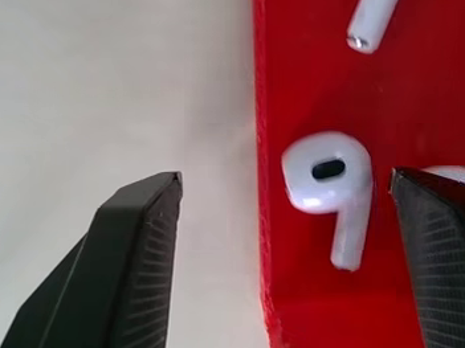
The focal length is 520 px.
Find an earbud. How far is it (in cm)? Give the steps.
Location: (325, 176)
Opposite edges: (292, 201), (371, 201)
Span in the image = 371 − 292 = 79 px
True span ≈ 1.9 cm
Depth = focal length × true span / span in the image = 520 × 1.9 / 79 = 12.5 cm
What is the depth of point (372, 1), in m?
0.115
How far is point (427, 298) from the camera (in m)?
0.086
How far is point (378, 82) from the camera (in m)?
0.124
